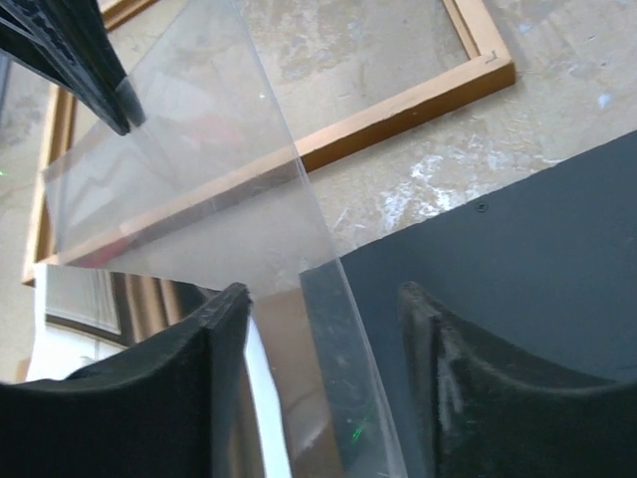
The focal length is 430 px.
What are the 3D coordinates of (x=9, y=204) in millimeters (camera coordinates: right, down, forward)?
(-352, -39, 496)

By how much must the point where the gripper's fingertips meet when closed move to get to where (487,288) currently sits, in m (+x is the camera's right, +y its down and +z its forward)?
(0.073, 0.004, 0.041)

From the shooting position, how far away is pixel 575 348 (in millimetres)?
167

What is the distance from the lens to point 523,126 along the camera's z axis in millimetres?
255

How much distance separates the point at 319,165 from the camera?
309mm

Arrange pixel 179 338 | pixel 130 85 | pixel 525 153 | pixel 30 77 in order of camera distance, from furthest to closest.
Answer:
pixel 30 77 > pixel 525 153 > pixel 130 85 > pixel 179 338

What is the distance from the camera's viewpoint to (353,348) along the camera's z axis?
0.680ft

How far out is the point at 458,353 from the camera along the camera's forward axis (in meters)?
0.085

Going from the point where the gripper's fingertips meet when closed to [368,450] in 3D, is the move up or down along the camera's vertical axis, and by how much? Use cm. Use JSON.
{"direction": "down", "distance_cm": 7.6}

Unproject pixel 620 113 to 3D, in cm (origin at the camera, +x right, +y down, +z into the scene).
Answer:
(16.6, -6.9, 23.2)

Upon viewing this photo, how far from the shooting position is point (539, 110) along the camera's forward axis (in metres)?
0.253

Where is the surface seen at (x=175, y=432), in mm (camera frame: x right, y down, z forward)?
(-26, 35, 77)

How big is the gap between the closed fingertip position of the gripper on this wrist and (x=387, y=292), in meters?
0.069

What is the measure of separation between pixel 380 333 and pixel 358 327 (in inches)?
0.46

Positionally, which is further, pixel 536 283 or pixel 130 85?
pixel 536 283

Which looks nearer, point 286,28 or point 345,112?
point 345,112

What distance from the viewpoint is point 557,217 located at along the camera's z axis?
0.188 metres

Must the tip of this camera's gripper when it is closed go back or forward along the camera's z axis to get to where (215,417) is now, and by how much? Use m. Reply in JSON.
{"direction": "back", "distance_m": 0.047}

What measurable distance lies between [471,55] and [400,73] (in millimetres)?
50

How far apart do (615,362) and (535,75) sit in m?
0.181

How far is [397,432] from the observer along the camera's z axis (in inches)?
7.29

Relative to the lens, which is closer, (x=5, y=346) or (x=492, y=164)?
(x=492, y=164)

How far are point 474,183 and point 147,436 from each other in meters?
0.233

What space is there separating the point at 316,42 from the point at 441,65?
11.6cm

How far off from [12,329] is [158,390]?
43.4cm

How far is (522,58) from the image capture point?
0.271 metres

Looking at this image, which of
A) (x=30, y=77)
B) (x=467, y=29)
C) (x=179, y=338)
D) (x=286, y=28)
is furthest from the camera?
(x=30, y=77)
